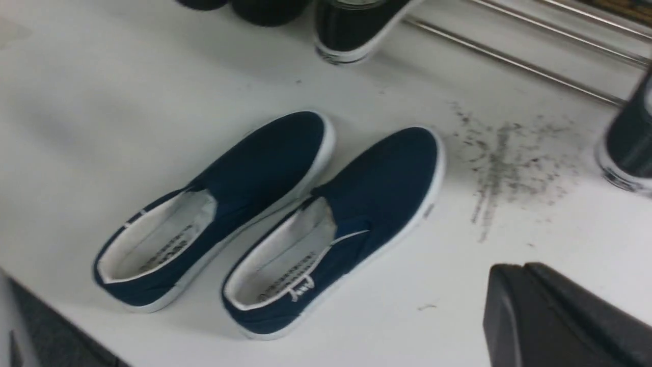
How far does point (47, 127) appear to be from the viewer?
54.8 centimetres

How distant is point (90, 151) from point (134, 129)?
0.177 feet

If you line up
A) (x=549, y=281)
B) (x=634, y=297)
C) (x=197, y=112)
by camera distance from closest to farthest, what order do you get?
(x=549, y=281) < (x=634, y=297) < (x=197, y=112)

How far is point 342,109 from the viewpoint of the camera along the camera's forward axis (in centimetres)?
53.4

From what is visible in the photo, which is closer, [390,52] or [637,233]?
[637,233]

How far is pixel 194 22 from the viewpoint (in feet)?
1.984

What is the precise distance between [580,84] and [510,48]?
8.9 centimetres

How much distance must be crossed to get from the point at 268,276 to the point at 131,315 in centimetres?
14.2

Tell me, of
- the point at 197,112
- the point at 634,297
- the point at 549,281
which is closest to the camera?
the point at 549,281

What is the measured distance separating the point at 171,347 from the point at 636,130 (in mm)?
437

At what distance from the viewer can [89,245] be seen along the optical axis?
48.1 cm

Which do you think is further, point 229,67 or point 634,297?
point 229,67

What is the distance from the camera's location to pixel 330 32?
1.451 ft

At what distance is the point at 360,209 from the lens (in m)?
0.407

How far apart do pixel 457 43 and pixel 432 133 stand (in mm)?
167

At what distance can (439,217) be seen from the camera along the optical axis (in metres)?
0.471

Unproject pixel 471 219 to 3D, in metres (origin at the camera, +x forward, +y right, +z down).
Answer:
(0.469, 0.147, 0.033)

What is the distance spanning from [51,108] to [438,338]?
20.12 inches

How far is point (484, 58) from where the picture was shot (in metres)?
0.555

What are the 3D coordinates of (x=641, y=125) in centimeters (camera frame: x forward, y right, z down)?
(35.7, 24.3, -4.8)

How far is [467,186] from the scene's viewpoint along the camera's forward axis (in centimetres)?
48.5

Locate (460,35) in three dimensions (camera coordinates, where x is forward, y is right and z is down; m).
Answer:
(0.571, 0.165, -0.187)
